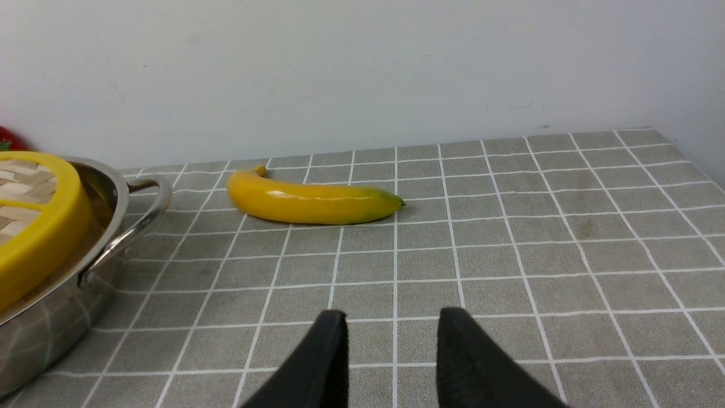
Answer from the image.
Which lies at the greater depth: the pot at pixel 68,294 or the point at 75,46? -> point at 75,46
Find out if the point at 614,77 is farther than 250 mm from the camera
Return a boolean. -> true
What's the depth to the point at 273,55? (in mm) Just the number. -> 510
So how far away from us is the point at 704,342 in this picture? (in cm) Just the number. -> 30.2
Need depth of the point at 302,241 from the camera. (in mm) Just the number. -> 421
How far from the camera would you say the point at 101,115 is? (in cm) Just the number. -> 55.3
